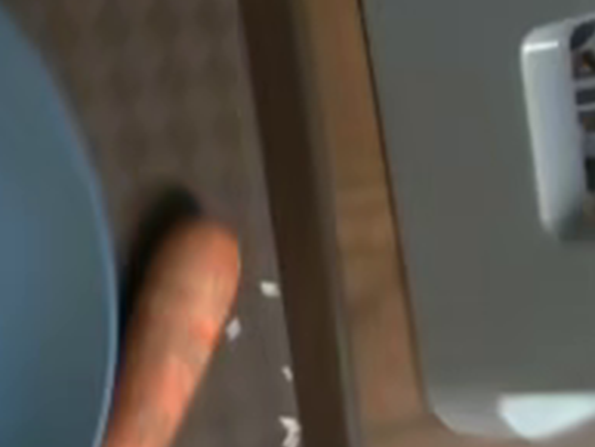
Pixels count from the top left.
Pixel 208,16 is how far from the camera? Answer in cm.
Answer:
approx. 32.2 cm
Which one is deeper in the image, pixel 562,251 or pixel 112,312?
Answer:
pixel 562,251
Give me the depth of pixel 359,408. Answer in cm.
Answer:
approx. 34.9 cm
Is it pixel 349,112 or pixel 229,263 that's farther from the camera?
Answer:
pixel 349,112
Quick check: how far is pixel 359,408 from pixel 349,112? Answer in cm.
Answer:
approx. 10.0 cm
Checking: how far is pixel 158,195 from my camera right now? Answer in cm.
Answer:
approx. 30.7 cm
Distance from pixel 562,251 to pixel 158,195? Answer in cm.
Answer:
approx. 12.3 cm
